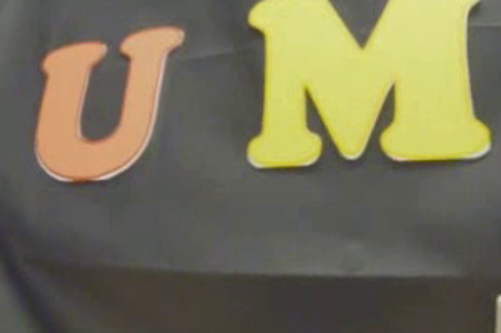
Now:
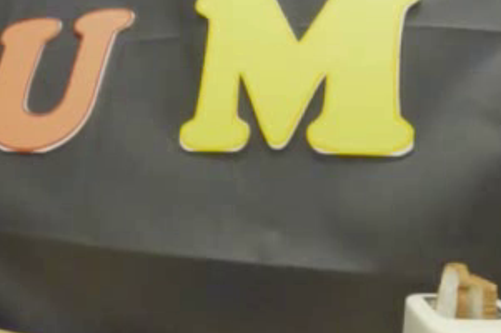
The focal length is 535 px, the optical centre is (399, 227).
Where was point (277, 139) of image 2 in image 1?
[350, 149]
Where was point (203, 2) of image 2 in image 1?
[256, 15]
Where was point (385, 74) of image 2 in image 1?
[454, 76]
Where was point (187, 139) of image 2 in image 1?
[256, 155]
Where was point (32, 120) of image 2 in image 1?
[88, 148]
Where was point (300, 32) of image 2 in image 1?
[362, 39]
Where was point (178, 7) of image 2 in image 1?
[229, 22]
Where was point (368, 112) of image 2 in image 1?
[441, 116]
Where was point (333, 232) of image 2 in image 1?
[418, 238]
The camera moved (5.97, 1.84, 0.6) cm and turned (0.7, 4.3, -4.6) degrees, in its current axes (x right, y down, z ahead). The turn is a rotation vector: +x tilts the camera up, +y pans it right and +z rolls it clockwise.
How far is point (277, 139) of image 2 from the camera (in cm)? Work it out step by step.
In image 1: (350, 149)
Lens distortion: too large to triangulate
Depth by eye ~ 74.2 cm
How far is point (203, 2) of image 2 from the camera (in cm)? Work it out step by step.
In image 1: (256, 15)
Lens distortion: too large to triangulate
Depth by eye ~ 76.6 cm
